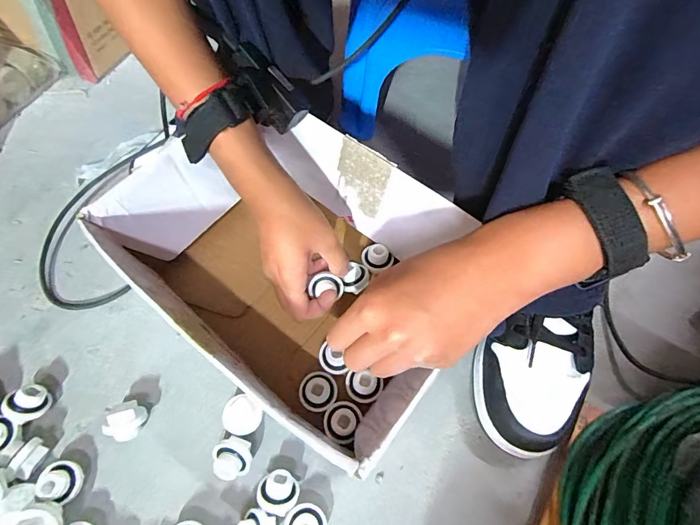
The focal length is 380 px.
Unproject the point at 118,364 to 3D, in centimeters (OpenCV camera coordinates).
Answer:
(-22.1, 9.8, 36.5)

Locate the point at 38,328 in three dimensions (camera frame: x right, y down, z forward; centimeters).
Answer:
(-30.4, 6.5, 37.4)

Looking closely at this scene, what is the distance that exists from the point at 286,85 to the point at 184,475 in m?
0.340

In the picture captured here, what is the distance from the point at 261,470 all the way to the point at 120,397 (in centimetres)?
14.7

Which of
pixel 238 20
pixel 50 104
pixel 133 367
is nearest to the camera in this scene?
pixel 238 20

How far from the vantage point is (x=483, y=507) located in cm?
31.8

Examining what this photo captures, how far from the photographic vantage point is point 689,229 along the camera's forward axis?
200 mm

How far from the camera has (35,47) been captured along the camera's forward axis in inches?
19.48

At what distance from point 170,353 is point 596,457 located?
0.385m

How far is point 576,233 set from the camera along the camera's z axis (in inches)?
8.14

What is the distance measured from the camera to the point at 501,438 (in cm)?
31.5

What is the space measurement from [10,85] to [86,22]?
127 millimetres

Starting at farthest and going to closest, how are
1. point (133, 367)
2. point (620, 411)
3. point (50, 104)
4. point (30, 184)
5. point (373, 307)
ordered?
1. point (50, 104)
2. point (30, 184)
3. point (133, 367)
4. point (620, 411)
5. point (373, 307)

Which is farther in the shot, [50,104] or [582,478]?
[50,104]

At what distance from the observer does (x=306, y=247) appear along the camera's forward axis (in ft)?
1.048

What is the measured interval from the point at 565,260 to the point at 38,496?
41.4cm

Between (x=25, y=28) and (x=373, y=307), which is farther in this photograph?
(x=25, y=28)

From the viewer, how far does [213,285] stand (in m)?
0.384

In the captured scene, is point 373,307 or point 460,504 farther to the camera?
point 460,504

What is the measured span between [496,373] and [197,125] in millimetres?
313

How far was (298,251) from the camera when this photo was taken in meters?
0.317

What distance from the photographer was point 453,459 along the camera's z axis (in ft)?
1.096

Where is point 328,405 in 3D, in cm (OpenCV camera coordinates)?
(-1.9, 12.2, 32.5)
